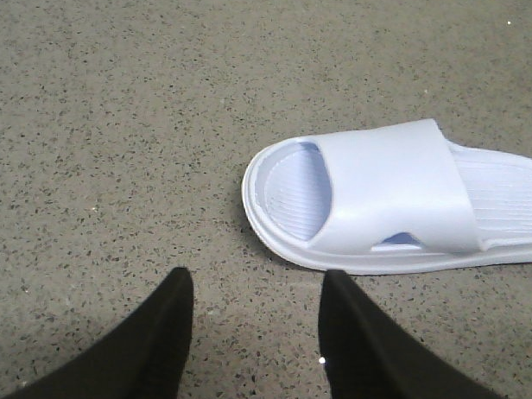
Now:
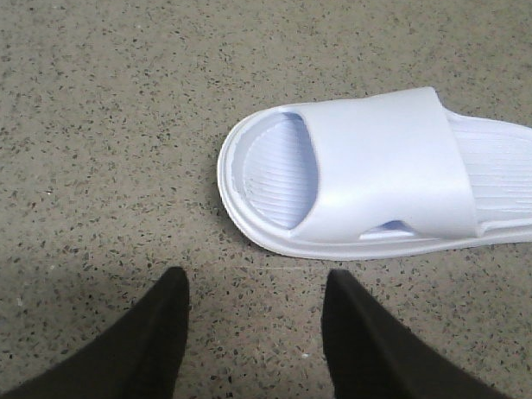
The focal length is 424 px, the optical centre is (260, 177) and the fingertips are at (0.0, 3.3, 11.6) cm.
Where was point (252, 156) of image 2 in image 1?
[272, 178]
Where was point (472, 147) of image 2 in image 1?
[475, 175]
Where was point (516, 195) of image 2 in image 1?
[519, 218]
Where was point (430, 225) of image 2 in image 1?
[436, 237]
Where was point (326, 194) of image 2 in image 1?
[339, 209]
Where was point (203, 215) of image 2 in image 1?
[229, 232]
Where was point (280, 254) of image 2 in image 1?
[298, 265]
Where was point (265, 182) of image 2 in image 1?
[284, 201]
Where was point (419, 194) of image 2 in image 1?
[423, 208]
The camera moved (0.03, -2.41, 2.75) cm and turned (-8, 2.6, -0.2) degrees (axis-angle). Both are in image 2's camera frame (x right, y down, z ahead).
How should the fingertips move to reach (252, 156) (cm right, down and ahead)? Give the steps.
Same point in image 1: (272, 178)
Lens distortion: small
Without the rotation = (272, 178) rotated by (8, -2.6, 0.2) degrees = (253, 118)
Shift in y = 118 - 156 = -38 px
Pixels from centre = 118 - 177 = -59 px
Depth = (focal length * move down - pixels from centre * move ahead) / shift = (424 * (-2.41) - (-59) * 2.75) / (-38) = (-1021.84 - (-162.25)) / (-38) = -859.59 / (-38) = 22.6 cm
Right of the camera = (x - centre x) * depth / focal length = (252 - 260) * 22.6 / 424 = -0.4 cm
Down from the camera = (y - centre y) * depth / focal length = (156 - 177) * 22.6 / 424 = -1.1 cm
From the fingertips = (right, down, depth) - fingertips = (-0.4, -1.1, 22.6) - (0.0, 3.3, 11.6) = (-0.4, -4.4, 11.0) cm
Would the fingertips close on that exact spot? no
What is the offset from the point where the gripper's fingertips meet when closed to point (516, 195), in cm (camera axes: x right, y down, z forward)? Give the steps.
Same point in image 1: (519, 218)
Lens distortion: small
Without the rotation = (519, 218) rotated by (8, -2.6, 0.2) degrees = (492, 159)
Shift in y = 159 - 195 = -36 px
Pixels from centre = 159 - 177 = -18 px
Depth = (focal length * move down - pixels from centre * move ahead) / shift = (424 * (-2.41) - (-18) * 2.75) / (-36) = (-1021.84 - (-49.5)) / (-36) = -972.34 / (-36) = 27.0 cm
Right of the camera ≈ 16.1 cm
Down from the camera ≈ 1.1 cm
From the fingertips = (right, down, depth) - fingertips = (16.1, 1.1, 27.0) - (0.0, 3.3, 11.6) = (16.1, -2.2, 15.4) cm
Would the fingertips close on that exact spot? no
